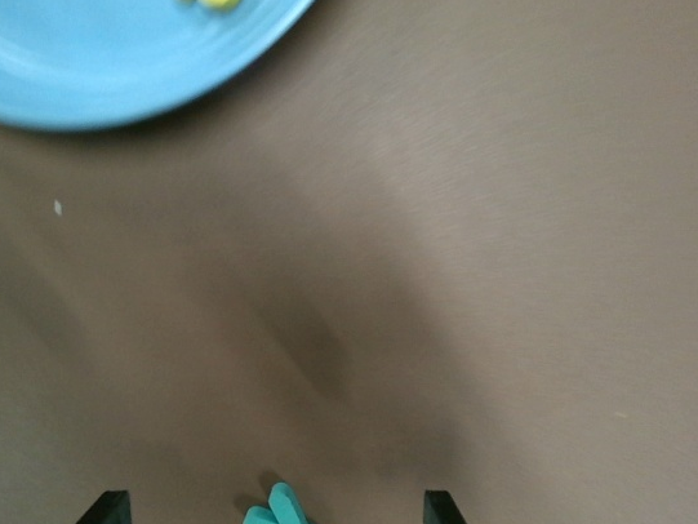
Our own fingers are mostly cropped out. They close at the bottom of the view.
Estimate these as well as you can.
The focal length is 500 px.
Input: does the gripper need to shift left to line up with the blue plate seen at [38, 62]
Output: Yes.
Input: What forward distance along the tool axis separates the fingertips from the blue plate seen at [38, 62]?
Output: Approx. 0.3 in.
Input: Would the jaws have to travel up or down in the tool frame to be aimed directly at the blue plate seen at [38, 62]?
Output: Up.
